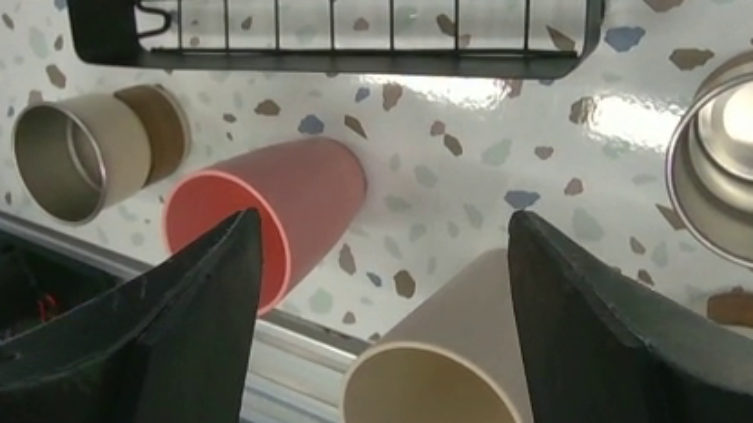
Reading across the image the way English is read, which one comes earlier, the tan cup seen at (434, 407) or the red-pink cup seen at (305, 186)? The red-pink cup.
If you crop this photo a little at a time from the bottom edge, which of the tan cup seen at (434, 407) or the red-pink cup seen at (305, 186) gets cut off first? The tan cup.
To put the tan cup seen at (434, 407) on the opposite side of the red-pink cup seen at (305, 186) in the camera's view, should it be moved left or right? Left.
